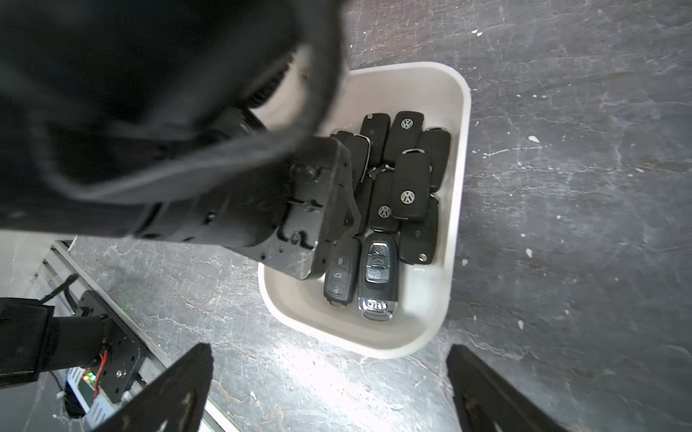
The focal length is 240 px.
Question: How far is the storage box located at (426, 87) from the end effector fingertips? Report lengths in millimeters. Number only.
Answer: 249

Question: State the distance between the gripper fingertips and the black VW car key located at (412, 173). Report lengths in millimeters. Number only.
Answer: 183

